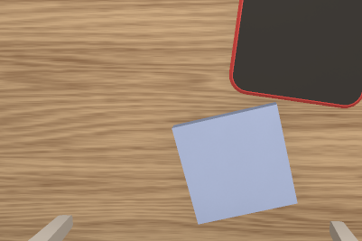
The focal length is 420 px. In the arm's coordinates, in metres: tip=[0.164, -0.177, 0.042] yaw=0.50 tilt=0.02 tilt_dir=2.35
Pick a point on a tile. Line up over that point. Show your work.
Tile: pixel (235, 163)
Where the gripper would land: (211, 162)
Gap right in the picture ~ 0.013 m
Gap up in the picture ~ 0.000 m
Picture right, in the arm's axes = (cos(yaw), sin(yaw)) = (cos(0.50), sin(0.50)) = (0.878, 0.479)
Picture up, in the arm's axes = (-sin(yaw), cos(yaw)) = (-0.479, 0.878)
Move = gap right * picture right + gap up * picture up = 0.013 * (0.878, 0.479) + 0.000 * (-0.479, 0.878) = (0.011, 0.006) m
Target = tip + move = (0.164, -0.177) + (0.011, 0.006) = (0.175, -0.171) m
Distance to move = sqrt(0.011**2 + 0.006**2) = 0.013 m
Already lined up (within 0.02 m)? 0.013 < 0.02, so yes
